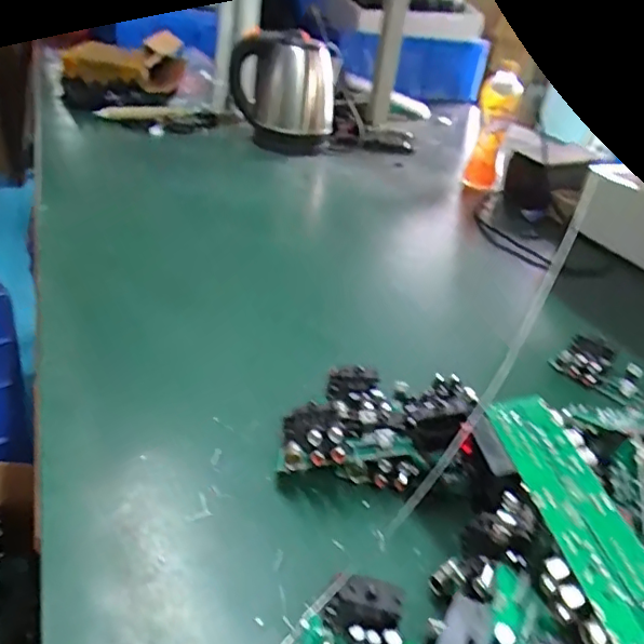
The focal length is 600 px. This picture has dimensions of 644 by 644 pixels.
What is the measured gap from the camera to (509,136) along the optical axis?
1.069m

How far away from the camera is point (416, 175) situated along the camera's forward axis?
1190 mm

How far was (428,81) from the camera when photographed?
5.313 feet

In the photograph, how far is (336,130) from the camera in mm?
1229

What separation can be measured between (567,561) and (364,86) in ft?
4.088

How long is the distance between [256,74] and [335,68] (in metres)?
0.166

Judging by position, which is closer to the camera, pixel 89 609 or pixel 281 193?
pixel 89 609

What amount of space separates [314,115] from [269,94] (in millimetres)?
90

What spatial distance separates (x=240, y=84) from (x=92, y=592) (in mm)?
978

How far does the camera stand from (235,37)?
3.684 ft

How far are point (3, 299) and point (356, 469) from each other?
82.4 centimetres

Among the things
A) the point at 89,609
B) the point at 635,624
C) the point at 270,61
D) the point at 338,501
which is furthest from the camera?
the point at 270,61

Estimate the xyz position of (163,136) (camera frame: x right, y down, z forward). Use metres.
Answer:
(-0.286, -0.335, 1.084)

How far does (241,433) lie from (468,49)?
1.461 metres

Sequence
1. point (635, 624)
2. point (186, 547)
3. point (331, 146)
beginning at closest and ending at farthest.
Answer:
point (635, 624), point (186, 547), point (331, 146)

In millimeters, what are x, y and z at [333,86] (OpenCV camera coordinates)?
(21, -431, 1101)

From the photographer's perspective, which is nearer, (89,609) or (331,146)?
(89,609)

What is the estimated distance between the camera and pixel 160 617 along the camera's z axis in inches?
13.05

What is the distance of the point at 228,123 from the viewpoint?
3.911 ft

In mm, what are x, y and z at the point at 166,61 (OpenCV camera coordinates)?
(-346, -582, 1338)

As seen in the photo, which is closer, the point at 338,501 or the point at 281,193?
the point at 338,501

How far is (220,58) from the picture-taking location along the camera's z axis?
3.798 feet

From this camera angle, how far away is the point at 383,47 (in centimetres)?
130.1
